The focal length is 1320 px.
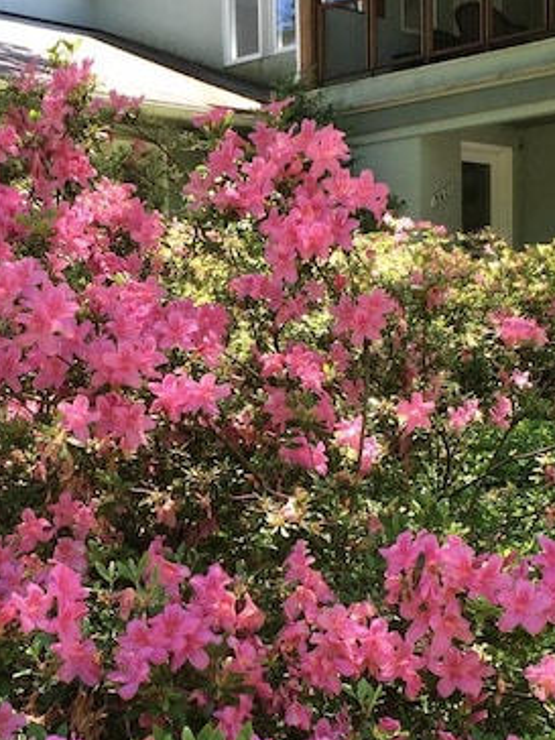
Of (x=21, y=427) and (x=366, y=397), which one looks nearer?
(x=21, y=427)

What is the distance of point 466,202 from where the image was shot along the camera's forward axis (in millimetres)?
17039

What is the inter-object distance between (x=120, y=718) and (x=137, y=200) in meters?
1.48

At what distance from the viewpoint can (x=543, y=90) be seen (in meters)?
14.2

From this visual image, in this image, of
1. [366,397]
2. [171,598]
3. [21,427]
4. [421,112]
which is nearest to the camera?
[171,598]

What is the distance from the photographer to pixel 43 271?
2.62m

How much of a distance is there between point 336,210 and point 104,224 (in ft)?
1.86

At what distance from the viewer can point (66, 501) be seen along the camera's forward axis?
99.4 inches

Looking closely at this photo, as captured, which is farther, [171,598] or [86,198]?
[86,198]

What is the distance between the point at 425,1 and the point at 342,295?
12.9 metres

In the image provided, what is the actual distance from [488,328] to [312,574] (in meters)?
1.36

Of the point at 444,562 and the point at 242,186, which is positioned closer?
the point at 444,562

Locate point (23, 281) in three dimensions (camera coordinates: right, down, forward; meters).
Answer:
(-0.48, -0.17, 2.49)

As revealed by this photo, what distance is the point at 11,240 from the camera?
3.04 m

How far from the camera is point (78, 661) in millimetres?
2021

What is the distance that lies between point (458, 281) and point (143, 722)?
1694 mm

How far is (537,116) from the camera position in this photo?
14.8 metres

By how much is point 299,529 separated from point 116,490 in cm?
37

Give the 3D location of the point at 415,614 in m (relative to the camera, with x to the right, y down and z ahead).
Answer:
(0.22, 0.40, 2.14)

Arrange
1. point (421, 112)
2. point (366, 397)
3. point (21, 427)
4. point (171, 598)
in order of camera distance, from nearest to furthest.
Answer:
point (171, 598), point (21, 427), point (366, 397), point (421, 112)

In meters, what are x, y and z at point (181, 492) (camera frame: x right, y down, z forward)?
(-0.20, 0.26, 2.77)

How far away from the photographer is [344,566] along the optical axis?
8.52 feet

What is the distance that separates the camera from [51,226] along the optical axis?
290 centimetres
